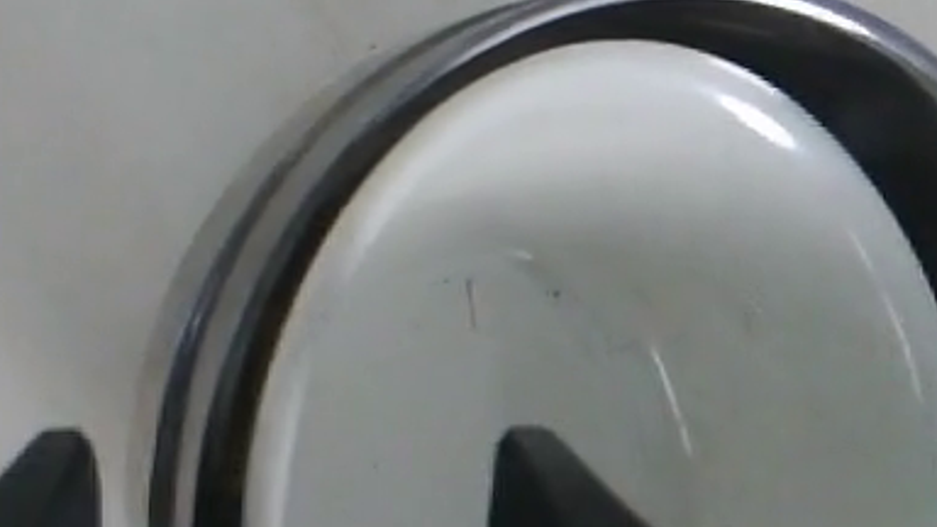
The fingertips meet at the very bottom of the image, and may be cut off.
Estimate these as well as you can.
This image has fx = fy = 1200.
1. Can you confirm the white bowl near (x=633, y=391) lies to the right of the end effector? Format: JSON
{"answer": true}
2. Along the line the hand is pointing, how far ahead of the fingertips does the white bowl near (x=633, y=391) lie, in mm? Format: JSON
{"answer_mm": 83}
